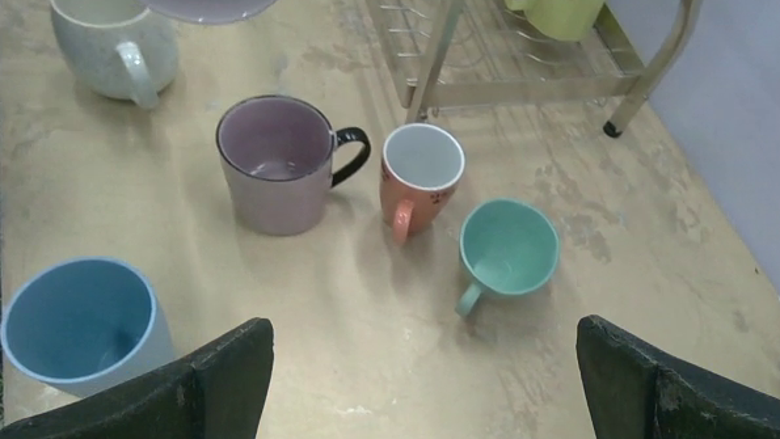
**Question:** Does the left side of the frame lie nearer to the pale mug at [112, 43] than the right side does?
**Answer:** yes

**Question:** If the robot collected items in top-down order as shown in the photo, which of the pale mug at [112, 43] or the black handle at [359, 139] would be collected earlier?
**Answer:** the pale mug

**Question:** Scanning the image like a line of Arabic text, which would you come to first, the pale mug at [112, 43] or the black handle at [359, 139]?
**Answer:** the black handle

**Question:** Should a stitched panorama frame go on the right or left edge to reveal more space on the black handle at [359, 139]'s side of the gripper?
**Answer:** left

